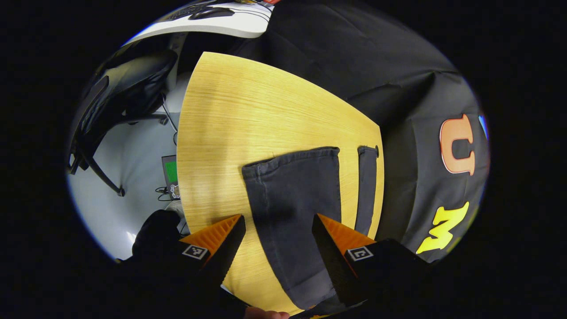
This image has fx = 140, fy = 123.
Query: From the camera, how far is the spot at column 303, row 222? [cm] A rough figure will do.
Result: Close to 19 centimeters.
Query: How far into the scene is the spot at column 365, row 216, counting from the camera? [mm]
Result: Approximately 354 millimeters.
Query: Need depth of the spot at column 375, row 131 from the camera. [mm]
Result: Approximately 488 millimeters.
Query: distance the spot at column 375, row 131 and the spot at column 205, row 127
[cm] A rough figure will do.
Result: ~60 centimeters
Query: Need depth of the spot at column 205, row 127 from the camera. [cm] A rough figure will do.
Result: Looks like 12 centimeters.
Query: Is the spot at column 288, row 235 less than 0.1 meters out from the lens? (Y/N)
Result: N
